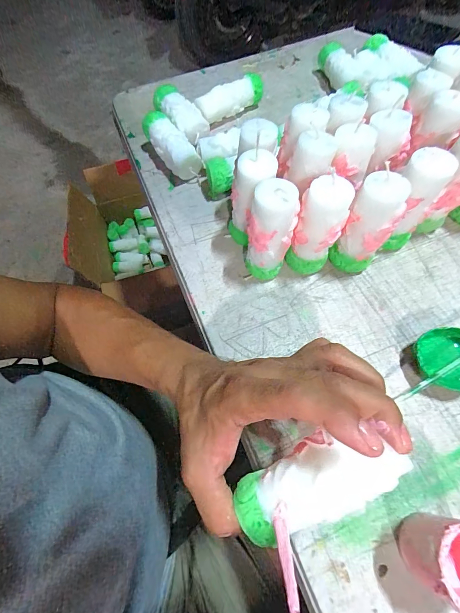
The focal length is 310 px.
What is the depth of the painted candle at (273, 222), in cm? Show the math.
Opposite edges: (281, 178), (260, 281)
Real size ≈ 10.2 cm
Size in the image = √((281 - 260)² + (281 - 178)²) = 105 px
Distance = focal length × real size / size in the image = 310 × 10.2 / 105 = 30.1 cm
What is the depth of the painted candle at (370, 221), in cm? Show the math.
Opposite edges: (395, 172), (348, 273)
Real size ≈ 10.8 cm
Size in the image = √((395 - 348)² + (273 - 172)²) = 111 px
Distance = focal length × real size / size in the image = 310 × 10.8 / 111 = 30.2 cm
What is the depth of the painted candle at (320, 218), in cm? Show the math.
Opposite edges: (335, 173), (303, 275)
Real size ≈ 10.3 cm
Size in the image = √((335 - 303)² + (275 - 173)²) = 107 px
Distance = focal length × real size / size in the image = 310 × 10.3 / 107 = 29.8 cm
